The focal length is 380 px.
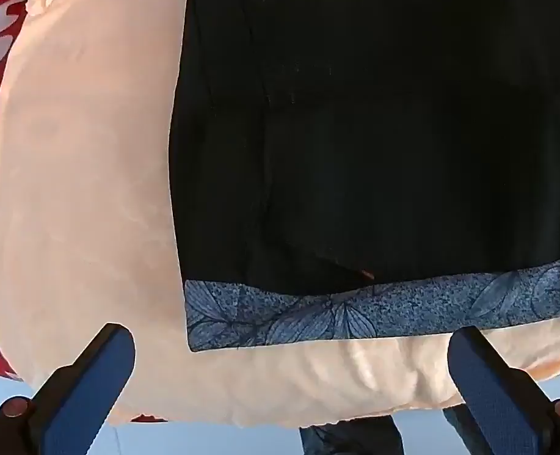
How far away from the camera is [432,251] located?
265 millimetres

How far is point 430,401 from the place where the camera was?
26.7 centimetres

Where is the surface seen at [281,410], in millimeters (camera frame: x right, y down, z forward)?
(1, 150, 283)

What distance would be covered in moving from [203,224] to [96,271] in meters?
0.108

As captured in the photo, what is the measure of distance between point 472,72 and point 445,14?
0.073 m

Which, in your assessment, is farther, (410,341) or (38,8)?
(38,8)

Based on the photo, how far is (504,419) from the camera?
70 millimetres

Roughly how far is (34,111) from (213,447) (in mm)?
875

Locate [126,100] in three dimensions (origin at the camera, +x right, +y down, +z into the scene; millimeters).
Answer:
(-143, -117, 315)

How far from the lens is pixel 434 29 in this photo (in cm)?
29.4

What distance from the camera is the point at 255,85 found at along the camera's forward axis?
29.7 centimetres

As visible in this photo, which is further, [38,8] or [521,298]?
[38,8]

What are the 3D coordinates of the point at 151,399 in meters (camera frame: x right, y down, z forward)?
(-0.113, 0.152, 0.294)

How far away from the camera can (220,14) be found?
315mm

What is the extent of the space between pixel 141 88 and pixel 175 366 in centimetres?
24.8

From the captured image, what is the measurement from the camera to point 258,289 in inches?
10.83

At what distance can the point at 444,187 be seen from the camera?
0.882 feet

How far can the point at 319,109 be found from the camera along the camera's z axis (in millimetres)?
286

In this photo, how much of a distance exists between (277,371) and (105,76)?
0.312 meters

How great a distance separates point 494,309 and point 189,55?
339 millimetres
